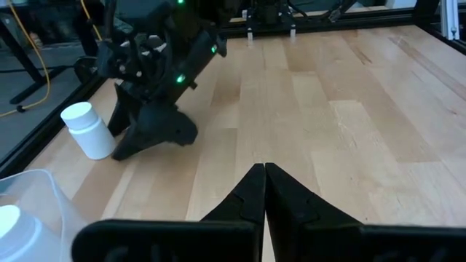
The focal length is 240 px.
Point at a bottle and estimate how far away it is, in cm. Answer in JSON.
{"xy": [88, 129], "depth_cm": 28.9}
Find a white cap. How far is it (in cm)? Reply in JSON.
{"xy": [80, 116], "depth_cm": 27.9}
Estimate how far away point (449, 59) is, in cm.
43.4
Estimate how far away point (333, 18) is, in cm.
57.3
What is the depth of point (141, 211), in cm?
24.9
